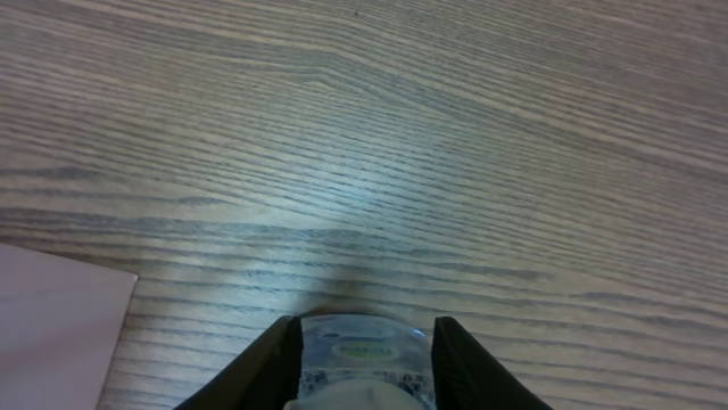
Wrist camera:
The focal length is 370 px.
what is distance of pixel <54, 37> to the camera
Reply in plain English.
The camera is 21.4 cm from pixel <54, 37>.
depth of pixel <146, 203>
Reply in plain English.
I'd estimate 20.6 cm.
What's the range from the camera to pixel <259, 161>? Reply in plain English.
Somewhere near 21.3 cm.
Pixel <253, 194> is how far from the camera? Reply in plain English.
It's roughly 21.0 cm from the lens.
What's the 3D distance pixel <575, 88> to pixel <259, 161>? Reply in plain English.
About 19.9 cm apart.
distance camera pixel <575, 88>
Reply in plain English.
Maybe 22.9 cm.
